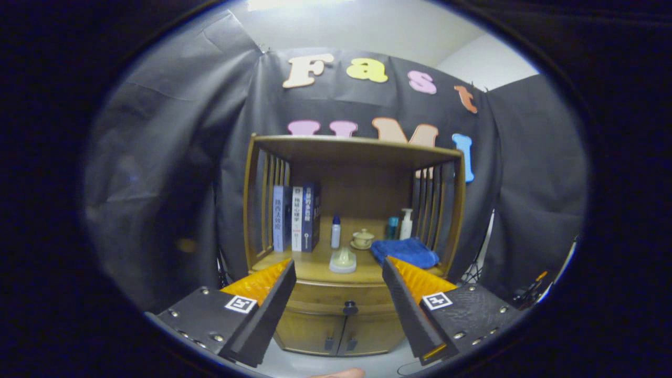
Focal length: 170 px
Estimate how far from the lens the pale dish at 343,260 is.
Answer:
17.2in
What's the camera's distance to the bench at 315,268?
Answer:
17.2in
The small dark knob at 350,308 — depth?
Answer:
13.0in
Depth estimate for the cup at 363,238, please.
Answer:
24.0in
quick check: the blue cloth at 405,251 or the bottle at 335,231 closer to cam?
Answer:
the blue cloth
